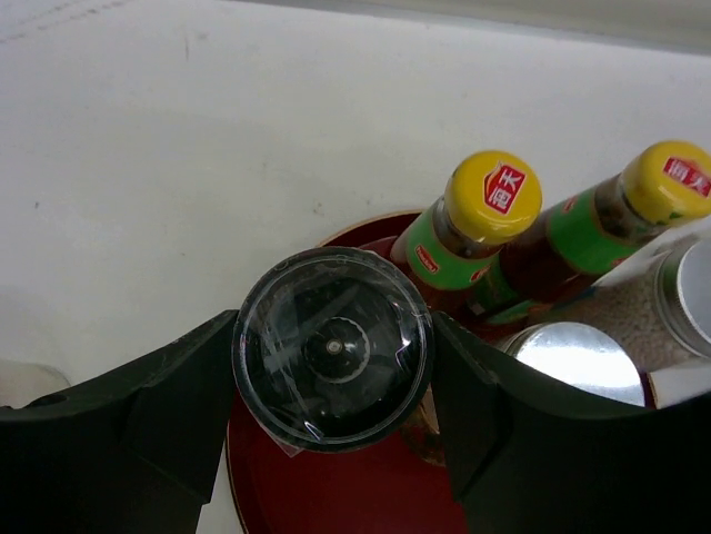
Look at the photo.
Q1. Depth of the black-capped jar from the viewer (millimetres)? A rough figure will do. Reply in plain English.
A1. I'd say 131 millimeters.

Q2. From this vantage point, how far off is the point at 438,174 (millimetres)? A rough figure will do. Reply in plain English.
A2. It's roughly 374 millimeters from the lens.

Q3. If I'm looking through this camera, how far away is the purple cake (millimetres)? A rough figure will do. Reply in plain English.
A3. I can't answer that: there isn't a purple cake in the photo.

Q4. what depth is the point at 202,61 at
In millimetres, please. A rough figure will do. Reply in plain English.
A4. Roughly 386 millimeters from the viewpoint.

